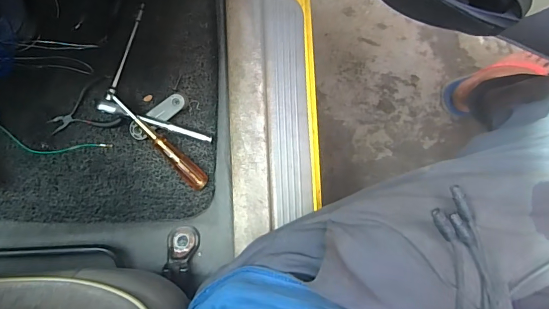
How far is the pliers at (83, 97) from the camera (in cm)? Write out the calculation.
Opposite edges: (104, 78), (53, 135)
True size across the view: about 12.5 cm
Apparent size = sqrt((104 - 53)^2 + (135 - 78)^2) = 76 px
Focal length: about 370 px
Distance from the camera = focal length * true size / apparent size = 370 * 12.5 / 76 = 60.9 cm
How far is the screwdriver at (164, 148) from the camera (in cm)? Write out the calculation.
Opposite edges: (111, 94), (205, 187)
True size across the view: about 21.2 cm
Apparent size = sqrt((205 - 111)^2 + (187 - 94)^2) = 132 px
Distance from the camera = focal length * true size / apparent size = 370 * 21.2 / 132 = 59.4 cm
